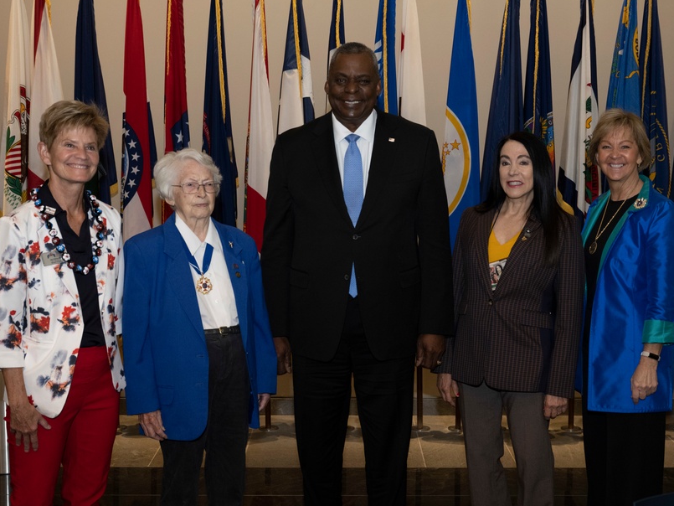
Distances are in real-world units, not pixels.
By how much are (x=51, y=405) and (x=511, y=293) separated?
4.94 feet

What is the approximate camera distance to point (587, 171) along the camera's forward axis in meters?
4.47

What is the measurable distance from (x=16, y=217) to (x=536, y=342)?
66.5 inches

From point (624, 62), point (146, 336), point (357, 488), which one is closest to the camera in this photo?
point (146, 336)

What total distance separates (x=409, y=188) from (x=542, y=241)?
48 cm

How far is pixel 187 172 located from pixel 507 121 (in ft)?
8.54

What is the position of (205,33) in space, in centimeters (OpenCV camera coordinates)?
(-87, -146, 520)

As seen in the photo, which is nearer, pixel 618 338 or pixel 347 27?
pixel 618 338

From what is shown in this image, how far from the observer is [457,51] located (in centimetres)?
465

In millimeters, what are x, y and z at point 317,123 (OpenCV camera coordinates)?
(-70, -469, 2829)

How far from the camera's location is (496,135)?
4.58 m

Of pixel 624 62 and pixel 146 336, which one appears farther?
pixel 624 62

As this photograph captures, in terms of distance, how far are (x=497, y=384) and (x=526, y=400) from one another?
114 millimetres

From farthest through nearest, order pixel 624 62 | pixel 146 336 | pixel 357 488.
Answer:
pixel 624 62
pixel 357 488
pixel 146 336

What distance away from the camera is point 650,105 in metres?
4.62

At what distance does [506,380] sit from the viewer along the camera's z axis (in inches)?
102

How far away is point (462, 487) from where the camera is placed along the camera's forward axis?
3.77 m

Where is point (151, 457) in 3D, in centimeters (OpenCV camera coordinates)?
(-101, 112, 424)

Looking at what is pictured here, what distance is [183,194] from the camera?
2512mm

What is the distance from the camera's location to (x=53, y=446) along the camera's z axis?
235cm

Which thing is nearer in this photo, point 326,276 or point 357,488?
point 326,276

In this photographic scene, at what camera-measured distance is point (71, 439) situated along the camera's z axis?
242 centimetres

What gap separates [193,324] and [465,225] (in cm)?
104
